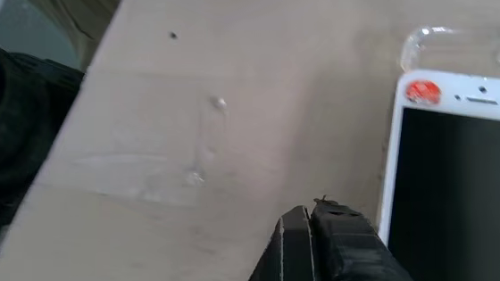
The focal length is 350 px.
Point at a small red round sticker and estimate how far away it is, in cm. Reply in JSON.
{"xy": [420, 91], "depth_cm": 12.5}
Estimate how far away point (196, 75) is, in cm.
13.9
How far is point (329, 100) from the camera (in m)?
0.136
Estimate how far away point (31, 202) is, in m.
0.127
